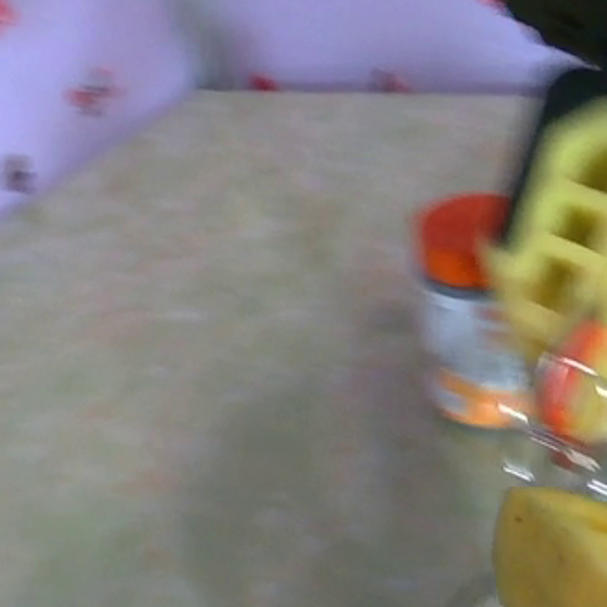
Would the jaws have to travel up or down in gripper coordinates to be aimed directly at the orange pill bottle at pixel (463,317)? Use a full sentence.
To aim directly at the orange pill bottle at pixel (463,317), the end effector must shift, in its own frame, down.
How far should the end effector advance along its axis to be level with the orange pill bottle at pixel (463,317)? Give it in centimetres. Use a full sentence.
The fingertips would come level with the orange pill bottle at pixel (463,317) after a forward move of 20.1 cm.
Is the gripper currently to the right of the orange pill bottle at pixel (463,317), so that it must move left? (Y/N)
N
